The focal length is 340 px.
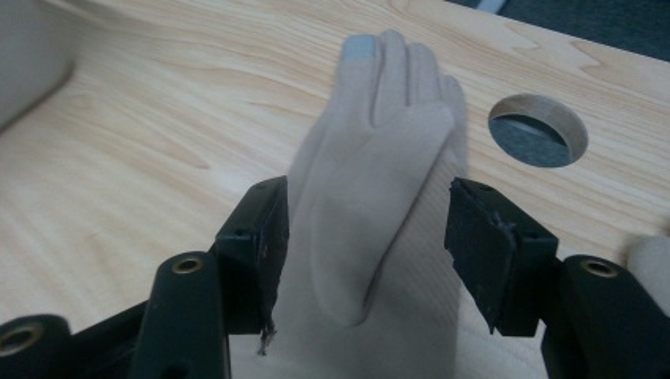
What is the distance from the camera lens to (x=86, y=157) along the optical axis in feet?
0.611

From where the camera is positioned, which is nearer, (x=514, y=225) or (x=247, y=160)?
(x=514, y=225)

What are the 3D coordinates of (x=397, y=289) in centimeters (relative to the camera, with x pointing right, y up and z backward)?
(2.3, -3.6, -12.4)

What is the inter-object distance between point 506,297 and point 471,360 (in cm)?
7.2

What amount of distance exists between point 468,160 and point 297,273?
0.340ft

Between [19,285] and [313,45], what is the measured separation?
20.0 cm

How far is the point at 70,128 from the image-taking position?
197 mm

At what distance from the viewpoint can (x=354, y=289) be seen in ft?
0.401

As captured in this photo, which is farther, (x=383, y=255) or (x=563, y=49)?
(x=563, y=49)

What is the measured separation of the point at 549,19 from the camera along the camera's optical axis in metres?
1.128

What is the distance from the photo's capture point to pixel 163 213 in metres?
0.167

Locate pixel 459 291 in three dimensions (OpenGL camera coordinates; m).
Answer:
(0.045, -0.037, -0.124)

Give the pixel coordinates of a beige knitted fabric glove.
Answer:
(372,182)

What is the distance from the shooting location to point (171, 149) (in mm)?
187

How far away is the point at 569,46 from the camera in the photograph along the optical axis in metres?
0.212

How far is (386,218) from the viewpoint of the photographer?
14.0 centimetres

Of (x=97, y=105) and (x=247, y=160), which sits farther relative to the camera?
(x=97, y=105)

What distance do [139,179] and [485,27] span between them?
230 millimetres
